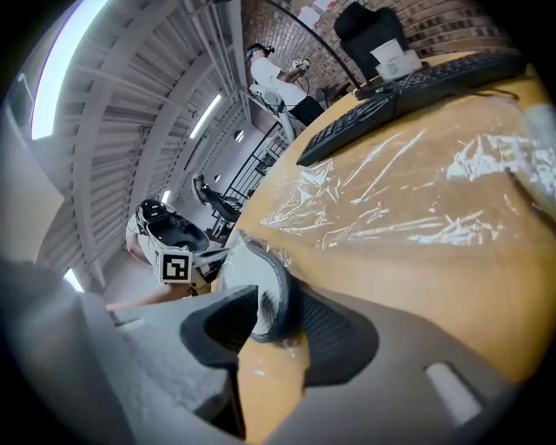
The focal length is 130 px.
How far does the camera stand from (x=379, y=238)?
0.277 ft

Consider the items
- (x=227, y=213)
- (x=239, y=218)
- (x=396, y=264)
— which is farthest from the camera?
(x=227, y=213)

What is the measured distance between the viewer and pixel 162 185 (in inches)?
134.22

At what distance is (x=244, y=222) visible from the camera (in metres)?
0.46

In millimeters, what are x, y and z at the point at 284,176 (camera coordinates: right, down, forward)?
(13, -134, 364)

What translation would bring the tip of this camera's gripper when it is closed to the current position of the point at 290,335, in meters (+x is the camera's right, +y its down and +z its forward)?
(0.017, 0.052, -0.008)

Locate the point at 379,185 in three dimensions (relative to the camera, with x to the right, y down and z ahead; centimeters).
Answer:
(9.2, -3.4, 10.2)

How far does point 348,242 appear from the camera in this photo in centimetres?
10.5

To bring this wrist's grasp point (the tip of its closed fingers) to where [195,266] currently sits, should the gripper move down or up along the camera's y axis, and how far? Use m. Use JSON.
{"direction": "down", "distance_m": 0.042}

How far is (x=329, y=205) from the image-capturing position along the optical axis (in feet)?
0.48

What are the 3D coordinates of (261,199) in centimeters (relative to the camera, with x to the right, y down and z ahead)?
(-6.0, -7.8, 42.9)

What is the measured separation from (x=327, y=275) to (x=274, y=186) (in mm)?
333

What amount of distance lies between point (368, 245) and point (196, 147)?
539.3 cm

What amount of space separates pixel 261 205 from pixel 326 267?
31.8 centimetres

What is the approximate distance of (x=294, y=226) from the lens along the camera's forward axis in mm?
183

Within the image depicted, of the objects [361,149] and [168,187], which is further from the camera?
[168,187]

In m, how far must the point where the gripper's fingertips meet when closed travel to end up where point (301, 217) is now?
0.10

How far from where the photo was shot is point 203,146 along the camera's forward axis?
388.4 centimetres

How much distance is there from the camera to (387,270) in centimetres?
7.0

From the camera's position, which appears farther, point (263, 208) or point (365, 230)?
point (263, 208)

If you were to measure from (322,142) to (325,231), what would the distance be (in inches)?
6.09

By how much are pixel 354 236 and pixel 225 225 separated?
1.55 metres

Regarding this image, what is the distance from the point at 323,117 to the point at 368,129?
15.56 inches

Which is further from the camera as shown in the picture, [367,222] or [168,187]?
[168,187]

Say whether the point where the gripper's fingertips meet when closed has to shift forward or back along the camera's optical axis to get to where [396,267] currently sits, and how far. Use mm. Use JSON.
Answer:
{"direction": "back", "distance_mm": 41}

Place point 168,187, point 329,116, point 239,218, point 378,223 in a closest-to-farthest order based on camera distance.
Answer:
point 378,223, point 329,116, point 239,218, point 168,187

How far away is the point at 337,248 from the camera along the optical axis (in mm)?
111
